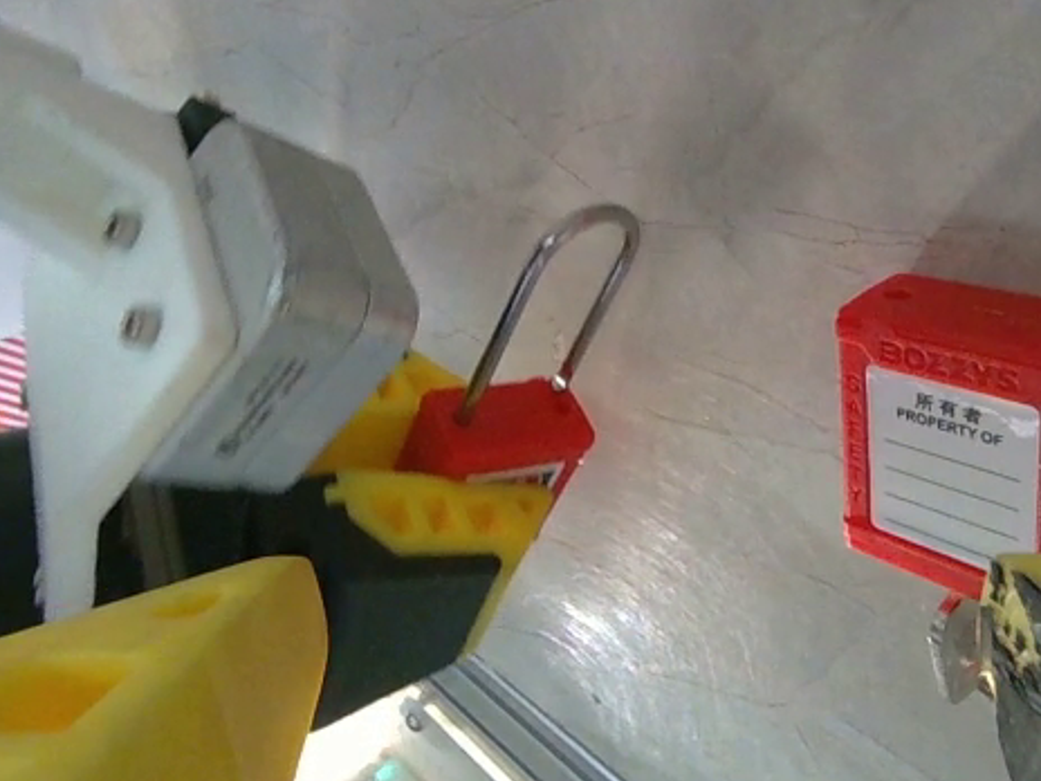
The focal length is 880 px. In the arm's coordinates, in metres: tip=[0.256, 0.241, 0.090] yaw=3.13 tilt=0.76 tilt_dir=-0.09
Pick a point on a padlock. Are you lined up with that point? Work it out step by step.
Padlock: at (523, 434)
Spot straight below the gripper: (917, 388)
Error right in the image ≈ -0.088 m
Error up in the image ≈ -0.045 m
Image right, in the arm's axes = (cos(yaw), sin(yaw)) = (cos(3.13), sin(3.13)) = (-1.000, 0.012)
Image up, in the arm's axes = (-sin(yaw), cos(yaw)) = (-0.012, -1.000)
Move = error right × image right + error up × image up = -0.088 × (-1.000, 0.012) + (-0.045) × (-0.012, -1.000) = (0.089, 0.044) m
New position = tip + move = (0.256, 0.241) + (0.089, 0.044) = (0.345, 0.285) m
Distance to move = √(0.089² + 0.044²) = 0.099 m
Lined up (within 0.02 m)? 0.099 ≥ 0.02, so no
